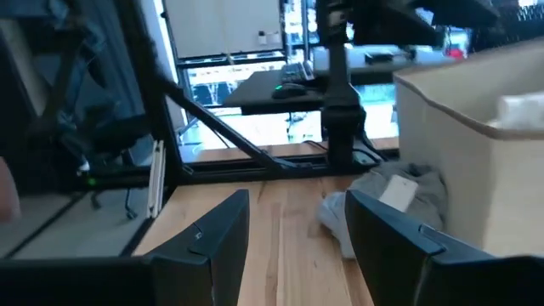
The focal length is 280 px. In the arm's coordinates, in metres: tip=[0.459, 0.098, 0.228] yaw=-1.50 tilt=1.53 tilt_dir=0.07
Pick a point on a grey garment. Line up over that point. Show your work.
Grey garment: at (338, 218)
Going straight down, the gripper lands: below the picture
Error right in the picture ≈ 0.061 m
Error up in the picture ≈ 0.241 m
Picture right, in the arm's axes = (cos(yaw), sin(yaw)) = (cos(-1.50), sin(-1.50)) = (0.071, -0.997)
Picture up, in the arm's axes = (-sin(yaw), cos(yaw)) = (0.997, 0.071)
Move = error right * picture right + error up * picture up = 0.061 * (0.071, -0.997) + 0.241 * (0.997, 0.071) = (0.245, -0.044) m
Target = tip + move = (0.459, 0.098) + (0.245, -0.044) = (0.704, 0.054) m
Length of the move = sqrt(0.245^2 + (-0.044)^2) = 0.249 m
Lined up already (within 0.02 m)? 0.249 >= 0.02, so no
